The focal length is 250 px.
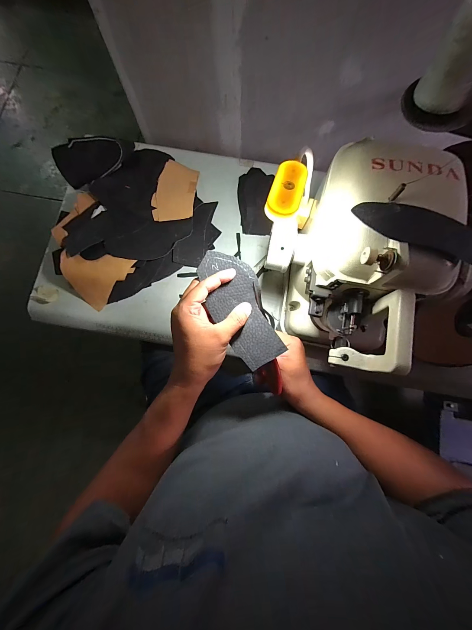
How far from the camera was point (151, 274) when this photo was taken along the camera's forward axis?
0.565m

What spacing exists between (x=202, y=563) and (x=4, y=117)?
2655 millimetres

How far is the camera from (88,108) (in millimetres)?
1785

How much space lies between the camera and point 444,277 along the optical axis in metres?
0.311

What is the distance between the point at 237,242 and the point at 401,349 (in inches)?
16.90

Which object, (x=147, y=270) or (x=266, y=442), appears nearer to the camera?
(x=266, y=442)

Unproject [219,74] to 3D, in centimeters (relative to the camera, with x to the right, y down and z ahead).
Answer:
(-6.3, -92.8, 94.9)

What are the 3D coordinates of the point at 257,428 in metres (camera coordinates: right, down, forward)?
(0.030, 0.159, 0.344)

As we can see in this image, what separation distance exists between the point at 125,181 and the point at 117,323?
354 millimetres

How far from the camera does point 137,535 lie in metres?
0.216

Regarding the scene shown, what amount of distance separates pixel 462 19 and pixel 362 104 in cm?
81.3

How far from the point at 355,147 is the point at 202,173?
410mm

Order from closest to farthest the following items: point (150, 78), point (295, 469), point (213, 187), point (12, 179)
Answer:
point (295, 469)
point (213, 187)
point (150, 78)
point (12, 179)

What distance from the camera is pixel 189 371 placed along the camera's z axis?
302 millimetres

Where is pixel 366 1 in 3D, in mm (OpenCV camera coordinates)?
(403, -968, 758)

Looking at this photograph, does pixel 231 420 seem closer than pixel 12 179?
Yes

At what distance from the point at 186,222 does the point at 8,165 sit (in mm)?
1858

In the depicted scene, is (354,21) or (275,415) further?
(354,21)

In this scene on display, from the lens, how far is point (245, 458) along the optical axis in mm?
293

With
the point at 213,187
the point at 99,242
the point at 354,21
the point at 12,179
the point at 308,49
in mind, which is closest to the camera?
the point at 99,242

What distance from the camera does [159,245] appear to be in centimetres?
56.2

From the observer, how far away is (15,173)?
1.599m

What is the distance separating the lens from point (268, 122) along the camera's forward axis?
1.166 meters
